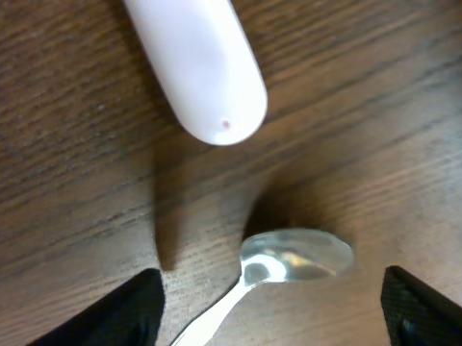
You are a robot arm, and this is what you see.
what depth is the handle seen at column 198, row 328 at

4.5 inches

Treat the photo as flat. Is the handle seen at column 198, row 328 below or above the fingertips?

below

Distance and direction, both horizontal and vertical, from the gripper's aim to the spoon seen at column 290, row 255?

0.2 inches to the right / 0.3 inches up

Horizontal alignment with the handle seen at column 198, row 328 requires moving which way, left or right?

left

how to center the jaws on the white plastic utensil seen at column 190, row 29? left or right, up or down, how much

0.7 inches to the left / 2.8 inches up

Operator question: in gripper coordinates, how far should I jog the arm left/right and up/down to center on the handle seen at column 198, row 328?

1.1 inches to the left / 1.1 inches down

